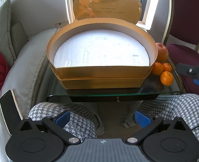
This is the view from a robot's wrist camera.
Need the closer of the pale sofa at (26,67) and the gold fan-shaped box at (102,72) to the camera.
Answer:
gold fan-shaped box
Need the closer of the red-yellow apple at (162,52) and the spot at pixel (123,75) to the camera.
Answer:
spot at pixel (123,75)
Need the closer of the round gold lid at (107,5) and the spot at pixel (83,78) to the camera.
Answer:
spot at pixel (83,78)
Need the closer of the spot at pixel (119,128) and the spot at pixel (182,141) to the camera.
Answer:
spot at pixel (182,141)
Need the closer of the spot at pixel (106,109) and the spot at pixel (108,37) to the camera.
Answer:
spot at pixel (108,37)
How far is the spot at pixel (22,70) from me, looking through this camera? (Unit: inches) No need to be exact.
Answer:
13
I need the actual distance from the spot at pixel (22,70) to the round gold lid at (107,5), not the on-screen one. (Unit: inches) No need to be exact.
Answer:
19
